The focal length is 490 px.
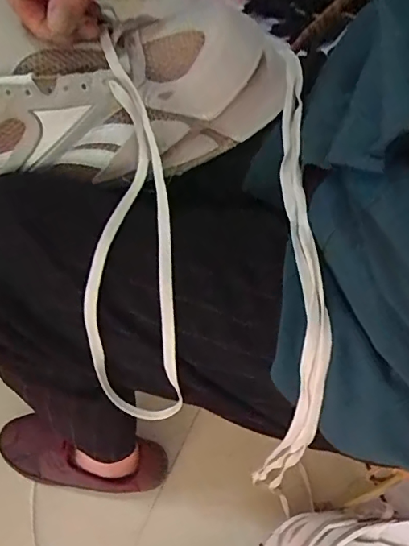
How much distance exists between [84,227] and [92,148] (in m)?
0.06

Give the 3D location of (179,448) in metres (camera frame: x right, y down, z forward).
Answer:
(-0.035, 0.252, 0.683)

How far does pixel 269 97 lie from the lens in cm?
40.3

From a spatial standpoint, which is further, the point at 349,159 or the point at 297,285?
the point at 297,285

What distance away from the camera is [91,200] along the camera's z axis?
0.40 m

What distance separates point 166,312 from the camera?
0.33 metres

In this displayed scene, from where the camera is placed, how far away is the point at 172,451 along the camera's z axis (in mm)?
680

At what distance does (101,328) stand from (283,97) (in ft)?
0.76

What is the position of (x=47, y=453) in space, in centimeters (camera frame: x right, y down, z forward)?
(-21.8, 25.0, 65.7)

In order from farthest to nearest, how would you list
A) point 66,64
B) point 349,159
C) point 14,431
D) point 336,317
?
point 14,431
point 66,64
point 336,317
point 349,159

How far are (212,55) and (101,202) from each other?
5.36 inches

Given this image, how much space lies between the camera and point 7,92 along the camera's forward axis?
0.35m

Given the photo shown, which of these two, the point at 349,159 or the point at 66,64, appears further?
the point at 66,64

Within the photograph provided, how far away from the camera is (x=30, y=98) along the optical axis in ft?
1.16

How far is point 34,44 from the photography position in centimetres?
36.1

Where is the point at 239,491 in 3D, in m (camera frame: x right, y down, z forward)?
(0.051, 0.315, 0.676)

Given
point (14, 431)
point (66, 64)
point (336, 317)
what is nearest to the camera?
point (336, 317)

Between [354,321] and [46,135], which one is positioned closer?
[354,321]

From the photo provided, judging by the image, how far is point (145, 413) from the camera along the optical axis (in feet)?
1.35

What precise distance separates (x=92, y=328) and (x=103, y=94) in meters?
0.17

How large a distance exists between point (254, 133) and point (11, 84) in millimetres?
179

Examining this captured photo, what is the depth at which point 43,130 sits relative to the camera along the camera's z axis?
37.0cm

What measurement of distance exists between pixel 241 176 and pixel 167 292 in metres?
0.13
